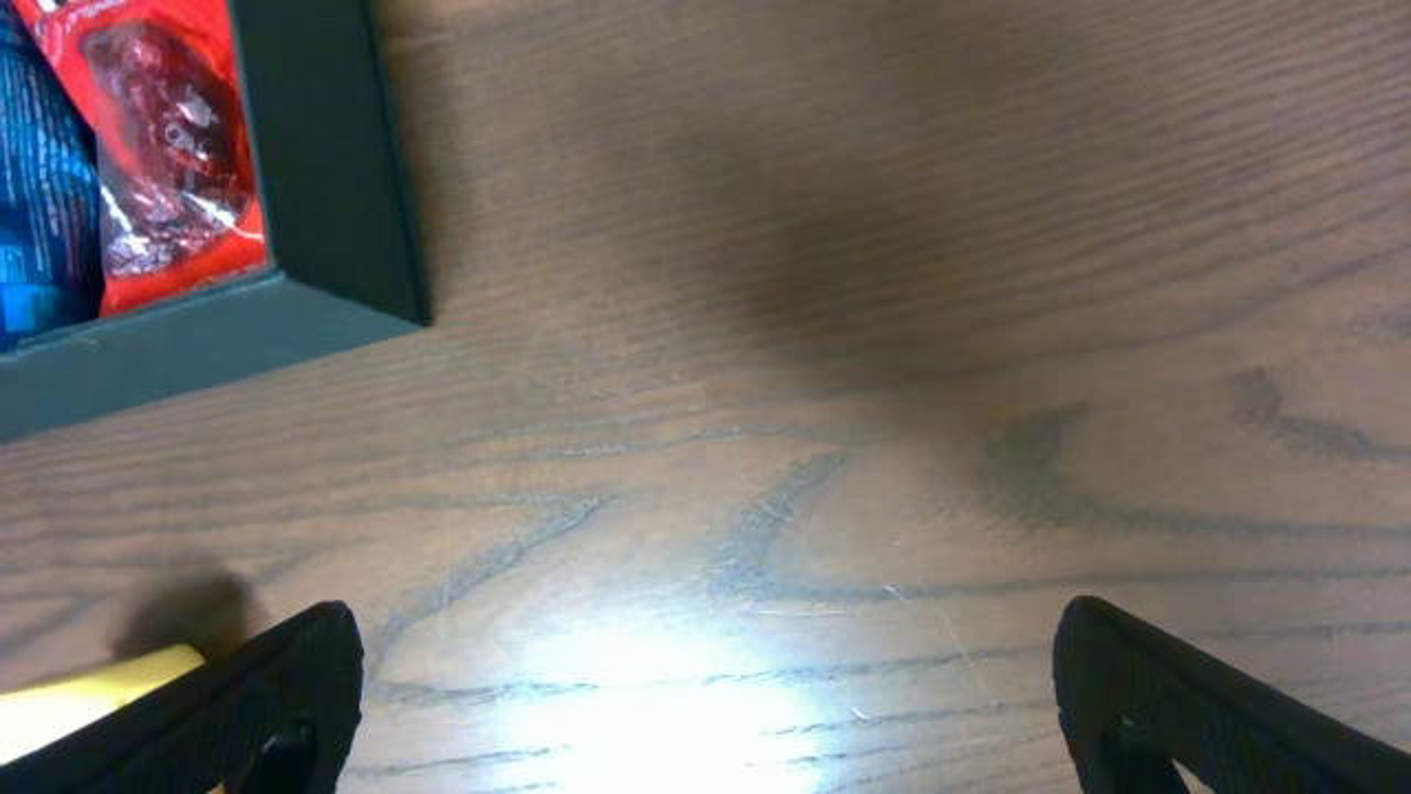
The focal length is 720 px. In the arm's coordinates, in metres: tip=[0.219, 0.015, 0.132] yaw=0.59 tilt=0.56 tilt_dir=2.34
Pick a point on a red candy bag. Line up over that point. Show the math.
Red candy bag: pixel (139, 54)
Spot straight below the gripper: (749, 552)
Gap right in the image: about -0.193 m
Gap up in the image: about 0.158 m
Image right, in the arm's axes = (cos(yaw), sin(yaw)) = (cos(0.59), sin(0.59)) = (0.831, 0.556)
Image up, in the arm's axes = (-sin(yaw), cos(yaw)) = (-0.556, 0.831)
Move = gap right * image right + gap up * image up = -0.193 * (0.831, 0.556) + 0.158 * (-0.556, 0.831) = (-0.248, 0.024) m
New position = tip + move = (0.219, 0.015) + (-0.248, 0.024) = (-0.029, 0.039) m
Length of the move = sqrt((-0.248)^2 + 0.024^2) = 0.249 m
Lined up already (within 0.02 m)? 0.249 >= 0.02, so no
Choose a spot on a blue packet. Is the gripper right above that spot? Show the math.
Blue packet: pixel (51, 274)
Spot straight below the gripper: (749, 552)
Gap right in the image: about -0.239 m
Gap up in the image: about 0.093 m
Image right, in the arm's axes = (cos(yaw), sin(yaw)) = (cos(0.59), sin(0.59)) = (0.831, 0.556)
Image up, in the arm's axes = (-sin(yaw), cos(yaw)) = (-0.556, 0.831)
Move = gap right * image right + gap up * image up = -0.239 * (0.831, 0.556) + 0.093 * (-0.556, 0.831) = (-0.250, -0.056) m
New position = tip + move = (0.219, 0.015) + (-0.250, -0.056) = (-0.031, -0.041) m
Length of the move = sqrt((-0.250)^2 + (-0.056)^2) = 0.256 m
Lined up (within 0.02 m)? 0.256 >= 0.02, so no
